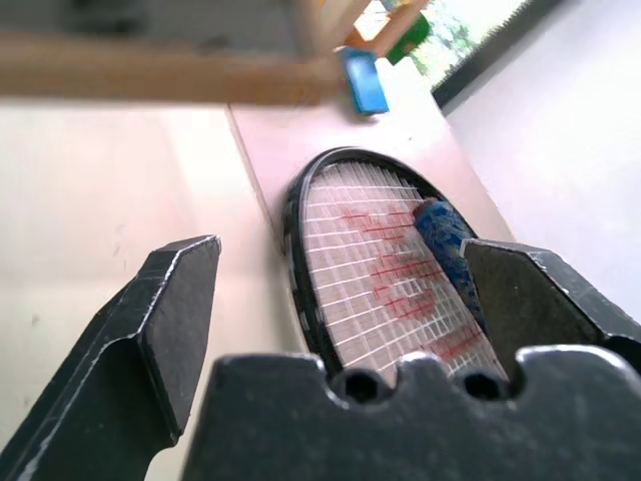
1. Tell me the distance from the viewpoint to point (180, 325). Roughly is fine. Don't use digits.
seven centimetres
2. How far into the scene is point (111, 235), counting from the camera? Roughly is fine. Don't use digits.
twenty-two centimetres
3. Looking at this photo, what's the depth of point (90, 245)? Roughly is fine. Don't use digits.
twenty-one centimetres
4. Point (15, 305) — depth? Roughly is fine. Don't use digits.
eighteen centimetres
